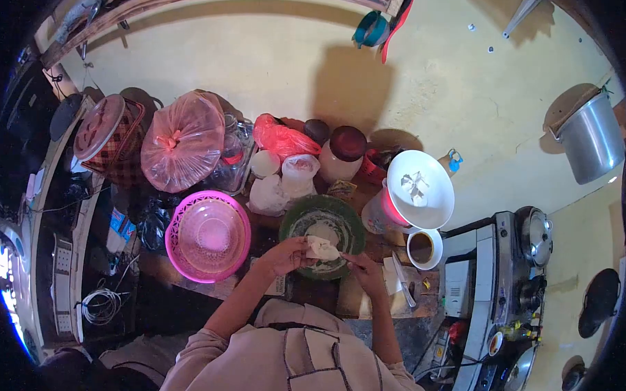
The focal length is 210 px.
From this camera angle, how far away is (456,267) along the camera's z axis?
4.298 feet

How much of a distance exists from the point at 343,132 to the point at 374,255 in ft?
1.269

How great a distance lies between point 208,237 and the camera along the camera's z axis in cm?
59.3

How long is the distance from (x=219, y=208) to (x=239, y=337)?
1.370ft

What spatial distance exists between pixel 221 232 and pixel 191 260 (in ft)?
0.428

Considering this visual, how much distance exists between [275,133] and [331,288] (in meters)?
0.464

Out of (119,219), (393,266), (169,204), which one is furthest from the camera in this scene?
(119,219)

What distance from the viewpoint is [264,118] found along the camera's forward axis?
633mm

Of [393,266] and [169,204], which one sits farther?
[393,266]

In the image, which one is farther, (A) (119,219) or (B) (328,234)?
(A) (119,219)

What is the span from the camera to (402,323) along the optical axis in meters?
1.290

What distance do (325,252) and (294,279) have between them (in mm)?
189

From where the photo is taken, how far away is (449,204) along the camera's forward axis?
1.425 ft

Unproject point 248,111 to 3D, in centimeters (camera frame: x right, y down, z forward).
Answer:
(-22.5, -29.2, 67.5)

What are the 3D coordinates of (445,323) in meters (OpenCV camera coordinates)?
(1.089, 1.056, 1.248)

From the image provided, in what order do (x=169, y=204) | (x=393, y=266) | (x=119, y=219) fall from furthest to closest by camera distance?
(x=119, y=219), (x=393, y=266), (x=169, y=204)

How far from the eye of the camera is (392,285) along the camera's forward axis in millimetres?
607

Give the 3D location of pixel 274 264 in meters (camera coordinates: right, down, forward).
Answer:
(-0.077, 0.138, 0.406)

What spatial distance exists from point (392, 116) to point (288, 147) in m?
0.327

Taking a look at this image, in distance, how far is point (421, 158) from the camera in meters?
0.479

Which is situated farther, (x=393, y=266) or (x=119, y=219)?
(x=119, y=219)

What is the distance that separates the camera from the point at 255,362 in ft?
0.648

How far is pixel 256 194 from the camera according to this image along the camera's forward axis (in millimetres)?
583
